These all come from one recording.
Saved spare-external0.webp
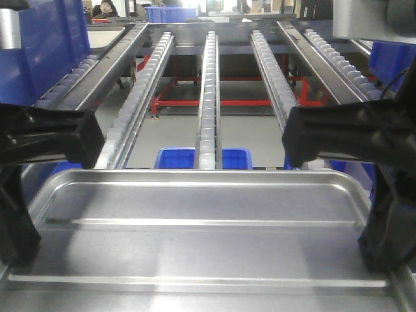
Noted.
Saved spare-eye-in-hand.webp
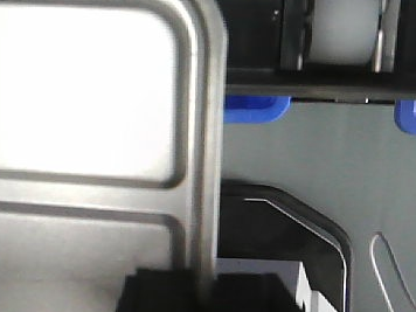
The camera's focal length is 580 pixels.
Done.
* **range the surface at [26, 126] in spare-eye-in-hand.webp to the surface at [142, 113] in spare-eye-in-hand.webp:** 1.2 inches
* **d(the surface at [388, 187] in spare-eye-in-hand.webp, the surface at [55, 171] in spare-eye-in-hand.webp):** 35.6 inches
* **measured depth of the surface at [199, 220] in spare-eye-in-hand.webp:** 5.1 inches
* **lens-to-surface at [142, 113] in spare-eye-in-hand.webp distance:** 5.2 inches
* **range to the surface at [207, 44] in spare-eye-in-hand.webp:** 4.8 inches
